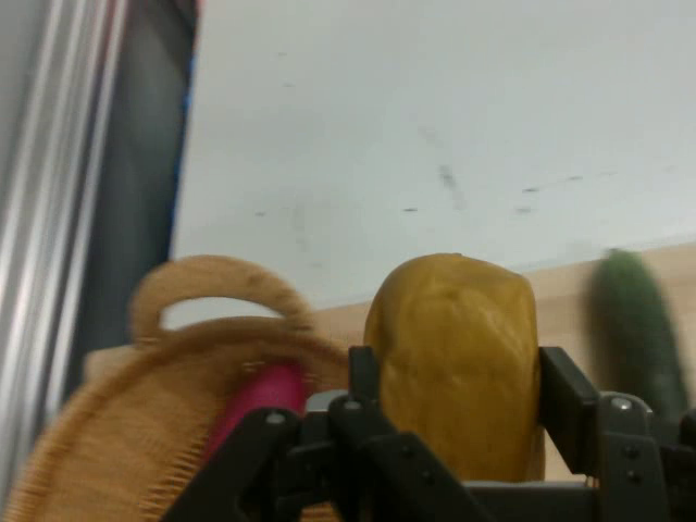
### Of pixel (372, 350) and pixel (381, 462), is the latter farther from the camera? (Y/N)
N

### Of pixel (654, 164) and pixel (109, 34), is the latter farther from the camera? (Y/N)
Y

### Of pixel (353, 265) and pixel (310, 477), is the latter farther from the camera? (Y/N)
N

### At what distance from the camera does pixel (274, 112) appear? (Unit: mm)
550 mm

